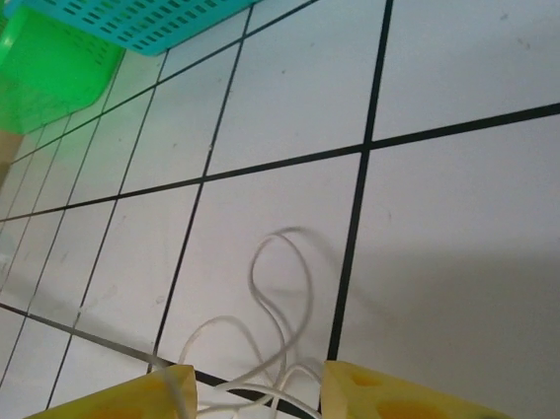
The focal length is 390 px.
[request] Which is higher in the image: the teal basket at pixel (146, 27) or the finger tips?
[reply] The teal basket at pixel (146, 27)
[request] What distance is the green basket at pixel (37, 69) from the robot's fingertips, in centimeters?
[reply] About 37.1cm
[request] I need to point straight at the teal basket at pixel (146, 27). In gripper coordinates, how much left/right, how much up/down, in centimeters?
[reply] Left 7.8cm and up 8.6cm
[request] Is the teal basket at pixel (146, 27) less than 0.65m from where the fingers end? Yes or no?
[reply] Yes
